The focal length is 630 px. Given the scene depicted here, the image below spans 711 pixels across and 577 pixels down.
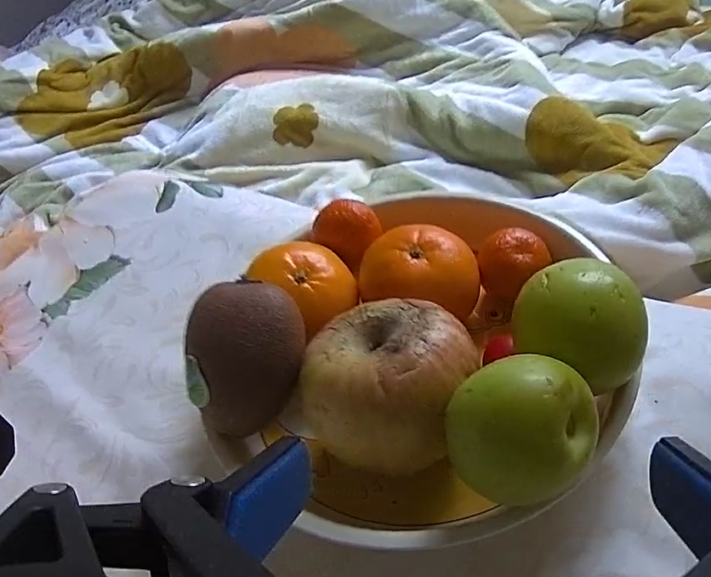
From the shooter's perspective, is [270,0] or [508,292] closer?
[508,292]

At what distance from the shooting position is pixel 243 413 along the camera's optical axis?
242 millimetres

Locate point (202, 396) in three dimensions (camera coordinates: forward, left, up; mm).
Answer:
(242, 61, -41)

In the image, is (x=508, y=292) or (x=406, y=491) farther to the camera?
(x=508, y=292)

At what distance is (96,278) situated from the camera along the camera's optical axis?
1.317 feet

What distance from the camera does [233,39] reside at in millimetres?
930

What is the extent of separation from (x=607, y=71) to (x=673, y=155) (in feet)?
1.02

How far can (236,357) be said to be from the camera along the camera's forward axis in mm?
238

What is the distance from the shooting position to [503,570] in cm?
22.2

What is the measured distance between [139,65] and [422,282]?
898 millimetres

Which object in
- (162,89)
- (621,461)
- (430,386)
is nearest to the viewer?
(430,386)

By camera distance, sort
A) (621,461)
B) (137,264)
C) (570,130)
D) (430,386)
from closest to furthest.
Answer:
(430,386)
(621,461)
(137,264)
(570,130)

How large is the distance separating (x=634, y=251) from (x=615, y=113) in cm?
33.6

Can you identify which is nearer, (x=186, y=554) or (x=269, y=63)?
(x=186, y=554)

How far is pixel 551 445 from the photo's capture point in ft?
0.61

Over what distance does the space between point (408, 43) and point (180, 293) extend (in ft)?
2.12

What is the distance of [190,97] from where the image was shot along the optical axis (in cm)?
98.3

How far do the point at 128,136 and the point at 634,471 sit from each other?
91.2 centimetres

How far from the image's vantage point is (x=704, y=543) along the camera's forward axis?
0.310 feet

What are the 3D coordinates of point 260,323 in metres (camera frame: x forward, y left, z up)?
(0.241, 0.036, -0.013)

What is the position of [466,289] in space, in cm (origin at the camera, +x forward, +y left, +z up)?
(28.0, -4.9, 0.0)

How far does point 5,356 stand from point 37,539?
335mm

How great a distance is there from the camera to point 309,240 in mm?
324
